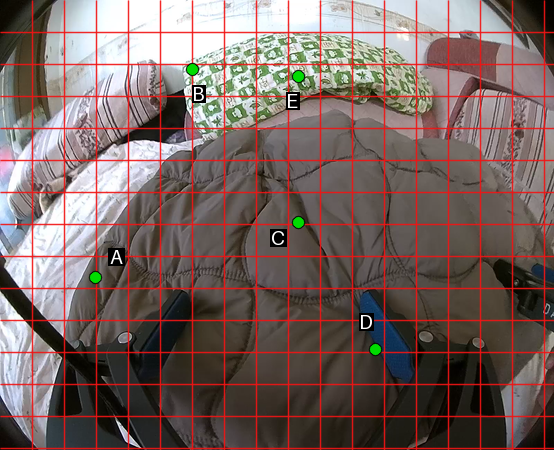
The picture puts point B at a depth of 43 centimeters.
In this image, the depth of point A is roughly 11 centimeters.
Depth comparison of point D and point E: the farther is point E.
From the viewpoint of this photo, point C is 13 centimeters away.
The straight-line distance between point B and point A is 59 centimeters.
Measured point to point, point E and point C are 44 centimeters apart.
